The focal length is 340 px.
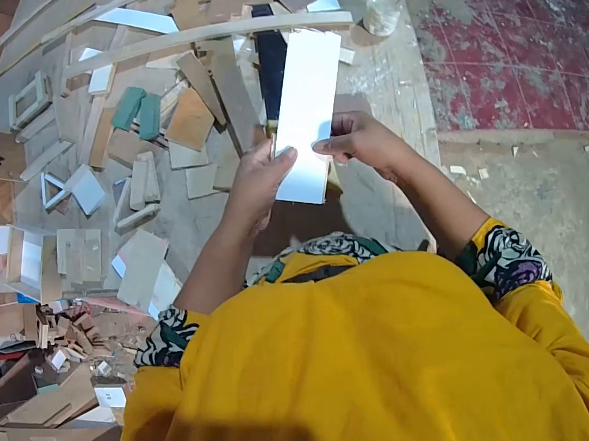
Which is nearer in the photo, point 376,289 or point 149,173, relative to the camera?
point 376,289

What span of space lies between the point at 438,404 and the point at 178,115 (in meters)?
0.589

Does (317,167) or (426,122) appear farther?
(426,122)

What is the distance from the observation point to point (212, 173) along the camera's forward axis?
1.909ft

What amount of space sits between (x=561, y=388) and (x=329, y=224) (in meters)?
0.459

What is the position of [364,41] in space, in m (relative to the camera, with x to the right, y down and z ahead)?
(0.137, -0.355, 0.581)

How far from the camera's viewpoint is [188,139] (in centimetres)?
56.7

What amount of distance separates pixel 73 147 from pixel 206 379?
0.634 meters

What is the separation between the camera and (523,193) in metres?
1.230

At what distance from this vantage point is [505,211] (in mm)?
1232

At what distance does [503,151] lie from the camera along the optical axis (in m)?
1.218

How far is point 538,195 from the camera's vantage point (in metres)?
1.238

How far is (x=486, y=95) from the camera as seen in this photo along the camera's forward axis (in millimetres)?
1138

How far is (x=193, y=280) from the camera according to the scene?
0.369 meters

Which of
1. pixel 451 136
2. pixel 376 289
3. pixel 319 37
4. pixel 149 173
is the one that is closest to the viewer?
pixel 376 289

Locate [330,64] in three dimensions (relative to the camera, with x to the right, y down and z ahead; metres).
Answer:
(0.045, -0.197, 0.387)

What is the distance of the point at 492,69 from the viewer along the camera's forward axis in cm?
114.8

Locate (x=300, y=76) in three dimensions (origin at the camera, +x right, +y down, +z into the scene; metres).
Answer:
(0.008, -0.178, 0.388)

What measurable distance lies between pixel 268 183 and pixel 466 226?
0.232m

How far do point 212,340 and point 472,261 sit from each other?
29.2 centimetres

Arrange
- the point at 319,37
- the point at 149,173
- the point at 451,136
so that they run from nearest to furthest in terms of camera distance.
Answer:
the point at 319,37
the point at 149,173
the point at 451,136

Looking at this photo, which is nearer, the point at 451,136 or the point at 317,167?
the point at 317,167

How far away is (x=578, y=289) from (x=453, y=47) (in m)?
1.303
